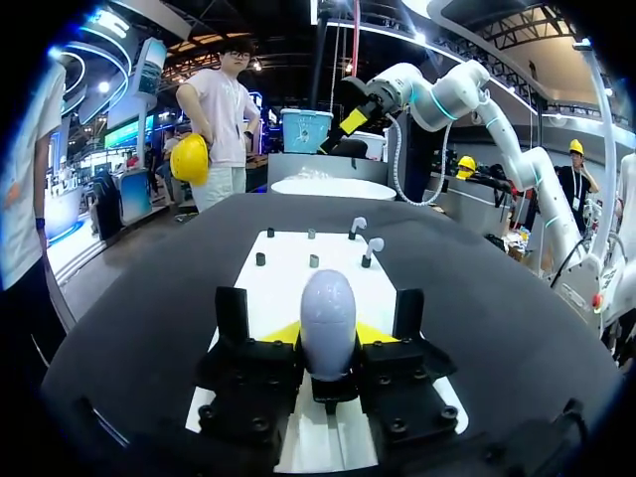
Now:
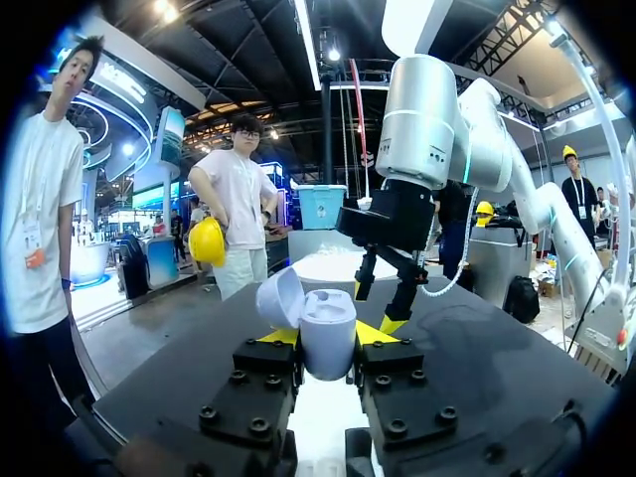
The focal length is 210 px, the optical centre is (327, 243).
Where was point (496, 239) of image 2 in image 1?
[474, 194]
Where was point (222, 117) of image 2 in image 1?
[204, 48]
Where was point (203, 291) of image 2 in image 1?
[175, 221]
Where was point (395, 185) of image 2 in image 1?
moved
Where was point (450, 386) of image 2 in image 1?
[458, 281]
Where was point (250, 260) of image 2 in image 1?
[232, 179]
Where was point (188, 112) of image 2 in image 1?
[171, 42]
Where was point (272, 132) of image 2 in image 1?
[255, 64]
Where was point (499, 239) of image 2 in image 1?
[477, 195]
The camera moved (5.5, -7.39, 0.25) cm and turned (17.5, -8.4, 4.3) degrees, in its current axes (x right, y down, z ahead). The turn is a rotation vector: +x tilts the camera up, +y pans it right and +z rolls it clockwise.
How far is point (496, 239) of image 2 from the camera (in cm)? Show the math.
Same point in image 1: (474, 194)
Lens distortion: too large to triangulate
Depth: about 145.9 cm
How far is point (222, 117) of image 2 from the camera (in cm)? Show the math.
Same point in image 1: (204, 48)
Lens distortion: too large to triangulate
Depth: about 450.5 cm
